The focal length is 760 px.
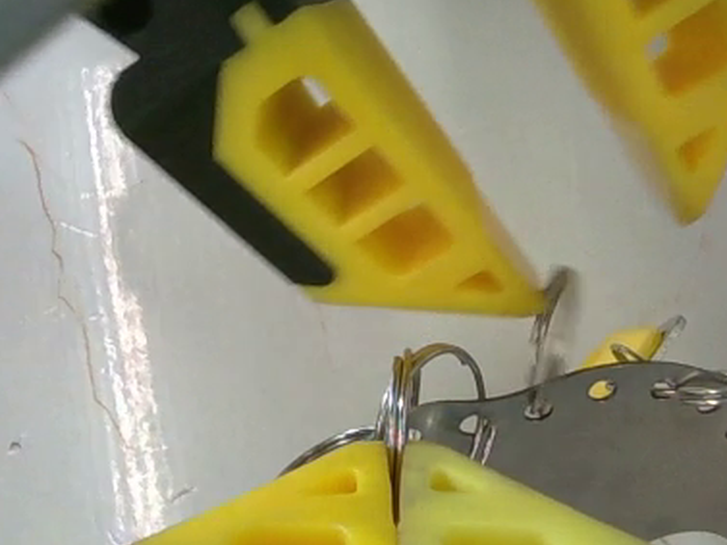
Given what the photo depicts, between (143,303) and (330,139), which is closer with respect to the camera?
(330,139)

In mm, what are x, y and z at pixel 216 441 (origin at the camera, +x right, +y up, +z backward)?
(-40, -46, -213)

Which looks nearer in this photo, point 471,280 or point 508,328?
point 471,280

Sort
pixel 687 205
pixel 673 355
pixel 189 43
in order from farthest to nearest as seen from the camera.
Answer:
pixel 673 355 > pixel 687 205 > pixel 189 43

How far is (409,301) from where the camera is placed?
0.359ft

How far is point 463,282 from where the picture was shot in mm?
110

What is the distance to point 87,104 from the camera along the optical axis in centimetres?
22.7

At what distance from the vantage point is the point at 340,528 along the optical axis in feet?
0.239

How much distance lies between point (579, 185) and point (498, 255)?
11.4cm

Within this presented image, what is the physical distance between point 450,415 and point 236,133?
0.049 meters

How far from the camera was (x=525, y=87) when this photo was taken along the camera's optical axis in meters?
0.214

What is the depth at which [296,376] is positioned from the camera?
213 millimetres

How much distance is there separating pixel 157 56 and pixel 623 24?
0.055m

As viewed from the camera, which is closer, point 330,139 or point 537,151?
point 330,139

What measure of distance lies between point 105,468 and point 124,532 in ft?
0.058

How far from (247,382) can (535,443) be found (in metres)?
0.117

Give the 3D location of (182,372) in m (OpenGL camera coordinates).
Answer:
(-0.050, -0.028, -0.216)

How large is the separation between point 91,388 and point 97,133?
0.243ft

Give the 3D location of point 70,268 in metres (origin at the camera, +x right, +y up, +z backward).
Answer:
(-0.085, 0.001, -0.222)

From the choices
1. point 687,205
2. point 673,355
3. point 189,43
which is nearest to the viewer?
point 189,43

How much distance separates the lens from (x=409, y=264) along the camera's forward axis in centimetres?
10.7

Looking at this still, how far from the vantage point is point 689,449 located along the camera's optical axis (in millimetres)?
117

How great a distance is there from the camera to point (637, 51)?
0.091 metres
